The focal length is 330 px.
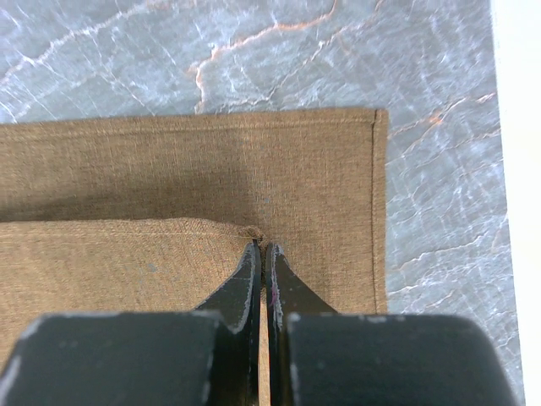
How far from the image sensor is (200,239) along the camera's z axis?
0.637 feet

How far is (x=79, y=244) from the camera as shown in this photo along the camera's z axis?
19.6 centimetres

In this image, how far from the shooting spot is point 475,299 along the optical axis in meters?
0.268

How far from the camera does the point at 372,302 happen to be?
0.822ft

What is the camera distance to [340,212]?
9.26 inches

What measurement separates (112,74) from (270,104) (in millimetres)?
97

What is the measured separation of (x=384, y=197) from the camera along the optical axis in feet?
0.784

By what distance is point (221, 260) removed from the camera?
199mm

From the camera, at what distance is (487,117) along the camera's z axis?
24.5 centimetres

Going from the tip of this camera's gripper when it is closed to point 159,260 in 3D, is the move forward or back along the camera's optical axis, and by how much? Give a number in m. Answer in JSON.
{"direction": "forward", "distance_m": 0.052}

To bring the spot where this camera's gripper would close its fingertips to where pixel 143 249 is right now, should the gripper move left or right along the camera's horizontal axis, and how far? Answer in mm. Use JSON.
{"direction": "left", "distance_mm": 74}

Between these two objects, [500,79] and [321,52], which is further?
[500,79]

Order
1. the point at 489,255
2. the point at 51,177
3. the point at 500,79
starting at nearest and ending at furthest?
the point at 51,177
the point at 500,79
the point at 489,255

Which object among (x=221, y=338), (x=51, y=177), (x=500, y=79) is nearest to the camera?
(x=221, y=338)

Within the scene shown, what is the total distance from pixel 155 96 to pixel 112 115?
0.091ft

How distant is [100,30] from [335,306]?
0.781 ft

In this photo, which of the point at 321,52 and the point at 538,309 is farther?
the point at 538,309

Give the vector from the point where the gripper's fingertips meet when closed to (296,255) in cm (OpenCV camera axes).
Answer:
(2.1, 1.6, 8.7)

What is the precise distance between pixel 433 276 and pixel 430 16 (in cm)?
18.9

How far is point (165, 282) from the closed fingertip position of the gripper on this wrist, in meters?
0.089

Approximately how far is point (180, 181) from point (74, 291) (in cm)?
9.4

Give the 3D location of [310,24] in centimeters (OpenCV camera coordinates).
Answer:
(2.7, -11.6, 21.2)

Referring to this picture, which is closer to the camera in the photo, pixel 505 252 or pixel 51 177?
pixel 51 177

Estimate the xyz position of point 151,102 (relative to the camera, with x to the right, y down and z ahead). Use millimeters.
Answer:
(-72, -62, 202)

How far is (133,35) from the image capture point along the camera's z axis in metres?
0.195

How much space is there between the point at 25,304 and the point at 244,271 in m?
0.177

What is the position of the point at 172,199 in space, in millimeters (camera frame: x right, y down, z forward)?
(-62, -3, 214)
